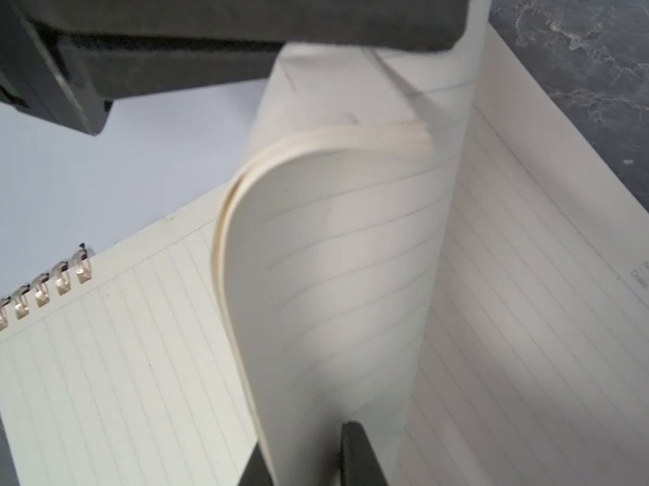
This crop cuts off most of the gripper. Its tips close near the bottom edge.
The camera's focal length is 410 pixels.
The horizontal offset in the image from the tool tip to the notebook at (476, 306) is 2.6 inches to the right.
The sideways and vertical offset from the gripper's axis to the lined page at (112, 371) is 3.4 inches to the left and 1.6 inches down.
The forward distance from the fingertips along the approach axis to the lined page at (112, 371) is 2.7 inches.
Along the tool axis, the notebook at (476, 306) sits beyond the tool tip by 3.0 inches.
